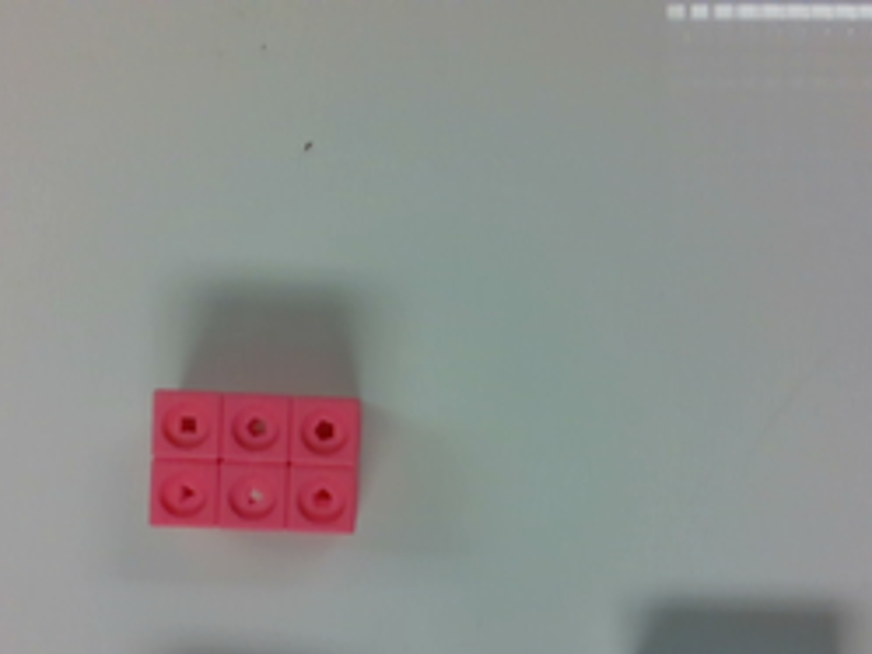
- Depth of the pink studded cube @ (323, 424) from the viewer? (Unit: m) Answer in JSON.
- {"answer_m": 0.308}
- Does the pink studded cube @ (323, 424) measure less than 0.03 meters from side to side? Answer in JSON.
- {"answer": true}
